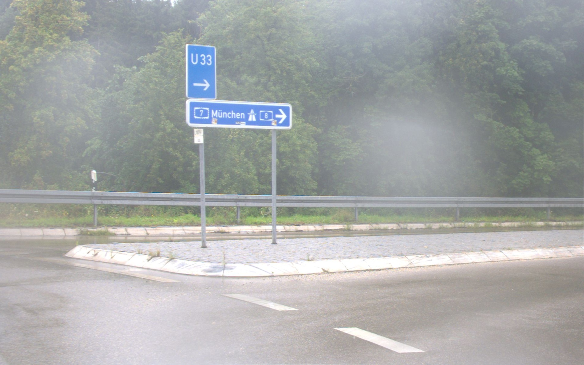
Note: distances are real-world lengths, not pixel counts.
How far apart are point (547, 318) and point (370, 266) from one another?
5076 mm

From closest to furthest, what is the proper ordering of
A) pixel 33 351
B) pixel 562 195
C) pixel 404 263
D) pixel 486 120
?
pixel 33 351 → pixel 404 263 → pixel 486 120 → pixel 562 195

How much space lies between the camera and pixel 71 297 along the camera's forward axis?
10.2 metres

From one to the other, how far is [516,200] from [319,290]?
16.2 metres

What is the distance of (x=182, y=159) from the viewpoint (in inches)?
698

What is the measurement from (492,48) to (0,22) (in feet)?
92.1

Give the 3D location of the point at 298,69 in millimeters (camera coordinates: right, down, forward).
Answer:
(155, -1913, 18402)

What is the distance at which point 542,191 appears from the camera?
37357mm

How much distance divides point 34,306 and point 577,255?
12450 mm

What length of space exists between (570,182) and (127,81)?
82.1 ft

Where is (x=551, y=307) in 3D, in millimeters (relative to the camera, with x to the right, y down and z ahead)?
(3133, 1537, 12492)

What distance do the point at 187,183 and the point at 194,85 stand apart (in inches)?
65.5

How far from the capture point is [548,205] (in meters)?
33.6

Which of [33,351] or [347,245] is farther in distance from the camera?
[347,245]

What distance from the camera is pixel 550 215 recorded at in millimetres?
34286

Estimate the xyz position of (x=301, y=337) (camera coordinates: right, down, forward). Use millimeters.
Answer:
(198, 2733, 18122)

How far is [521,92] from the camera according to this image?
37.1 m

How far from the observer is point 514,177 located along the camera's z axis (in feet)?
119

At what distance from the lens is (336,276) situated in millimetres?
15396

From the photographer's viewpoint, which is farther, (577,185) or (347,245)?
(577,185)

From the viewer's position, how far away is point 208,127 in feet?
57.8

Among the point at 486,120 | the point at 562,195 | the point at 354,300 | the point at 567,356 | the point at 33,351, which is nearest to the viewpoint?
the point at 567,356

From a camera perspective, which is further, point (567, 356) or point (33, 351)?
point (33, 351)
